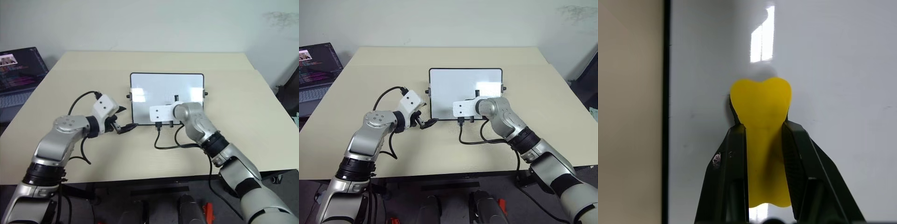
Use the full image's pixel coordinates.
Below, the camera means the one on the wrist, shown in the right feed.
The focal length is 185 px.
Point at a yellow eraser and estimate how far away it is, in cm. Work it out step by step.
Position in the image: (761, 100)
Edge pixels: (760, 82), (762, 203)
Size in pixels = sqrt((762 - 760)**2 + (203 - 82)**2) = 121 px
Real size ~ 6.3 cm
Depth = focal length * real size / size in pixels = 185 * 6.3 / 121 = 9.6 cm
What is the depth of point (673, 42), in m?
0.100
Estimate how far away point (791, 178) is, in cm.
7.8
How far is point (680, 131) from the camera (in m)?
0.107
